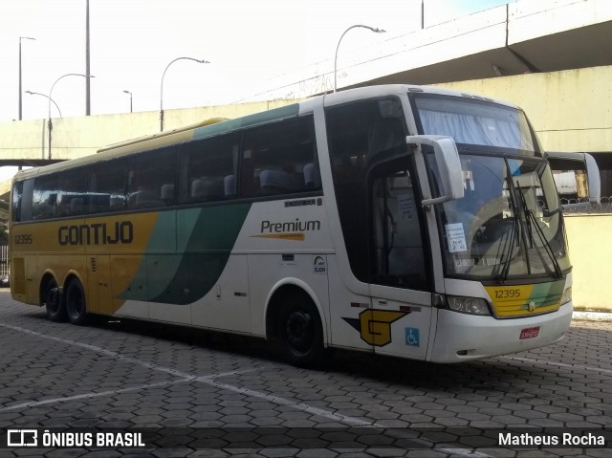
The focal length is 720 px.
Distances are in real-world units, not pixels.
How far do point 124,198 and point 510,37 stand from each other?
22.6 metres

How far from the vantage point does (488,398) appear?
722cm

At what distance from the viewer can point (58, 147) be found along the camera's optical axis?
32.2m

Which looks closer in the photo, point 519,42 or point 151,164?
point 151,164

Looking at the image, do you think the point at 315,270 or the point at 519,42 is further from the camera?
the point at 519,42

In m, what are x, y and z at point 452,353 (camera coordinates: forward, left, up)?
(7.12, -1.45, -1.23)

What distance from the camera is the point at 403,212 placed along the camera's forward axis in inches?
298

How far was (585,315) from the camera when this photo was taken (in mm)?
15000

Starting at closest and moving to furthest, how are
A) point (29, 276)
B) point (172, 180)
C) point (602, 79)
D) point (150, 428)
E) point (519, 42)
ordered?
point (150, 428), point (172, 180), point (29, 276), point (602, 79), point (519, 42)

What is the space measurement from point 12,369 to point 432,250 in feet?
17.9

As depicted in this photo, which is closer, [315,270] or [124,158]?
[315,270]

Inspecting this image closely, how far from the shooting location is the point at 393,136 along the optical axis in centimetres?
767

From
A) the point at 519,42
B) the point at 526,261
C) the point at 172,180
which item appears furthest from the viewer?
the point at 519,42

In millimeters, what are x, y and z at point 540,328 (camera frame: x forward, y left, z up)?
(7605, -2474, -1048)

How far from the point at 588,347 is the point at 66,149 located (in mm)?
26431

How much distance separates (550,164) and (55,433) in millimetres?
6531

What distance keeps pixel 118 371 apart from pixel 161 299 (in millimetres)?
2779

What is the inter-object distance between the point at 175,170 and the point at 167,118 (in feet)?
62.4

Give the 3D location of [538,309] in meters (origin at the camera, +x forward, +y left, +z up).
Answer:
(7.63, -2.46, -0.85)

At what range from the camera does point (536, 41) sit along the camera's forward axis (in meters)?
29.2

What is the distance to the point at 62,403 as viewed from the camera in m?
7.04

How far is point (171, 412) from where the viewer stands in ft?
21.8

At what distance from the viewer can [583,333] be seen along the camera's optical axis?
1259 centimetres
